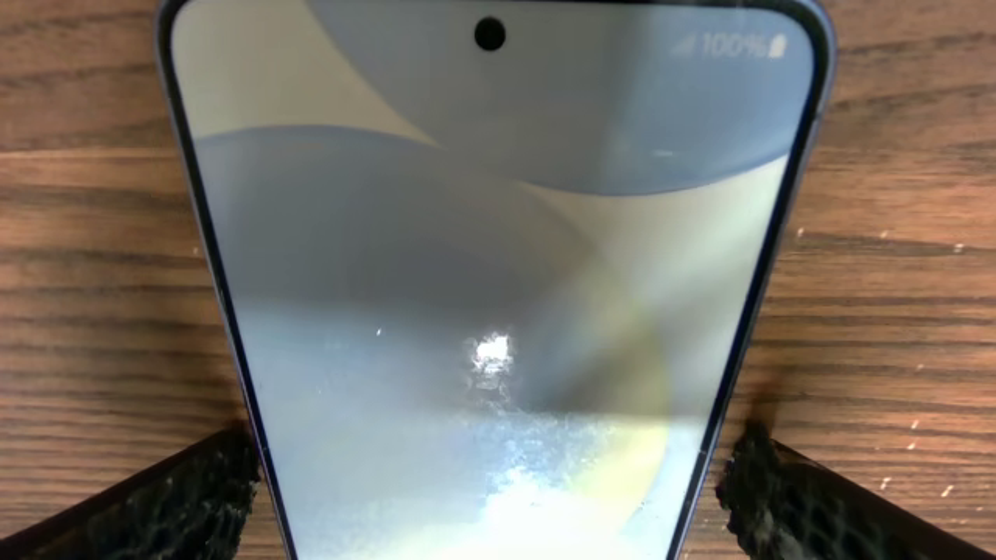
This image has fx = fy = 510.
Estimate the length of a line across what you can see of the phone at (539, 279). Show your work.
True size ≈ 8.4 cm
Edge pixels: (215, 279), (766, 279)
Apparent size = 766 - 215 = 551 px
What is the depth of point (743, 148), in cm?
6.6
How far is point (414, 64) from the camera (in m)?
0.06
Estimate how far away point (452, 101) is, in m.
0.06
